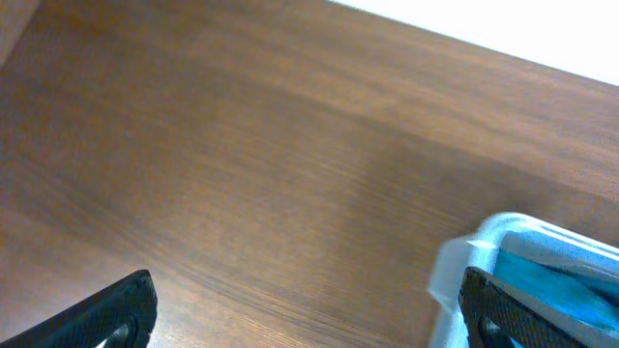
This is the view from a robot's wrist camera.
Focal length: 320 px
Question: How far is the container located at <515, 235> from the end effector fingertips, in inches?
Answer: Roughly 8.8 inches.

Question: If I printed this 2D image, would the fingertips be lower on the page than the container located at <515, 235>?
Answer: Yes.

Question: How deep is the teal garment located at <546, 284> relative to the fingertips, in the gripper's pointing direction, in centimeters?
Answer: Roughly 10.2 centimeters.

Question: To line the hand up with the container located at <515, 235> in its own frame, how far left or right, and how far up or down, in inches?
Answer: 6.4 inches to the right, 3.2 inches down.

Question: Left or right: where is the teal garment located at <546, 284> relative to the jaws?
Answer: Right.

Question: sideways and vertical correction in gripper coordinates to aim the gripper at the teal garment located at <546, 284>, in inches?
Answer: 7.0 inches to the right, 4.1 inches down.

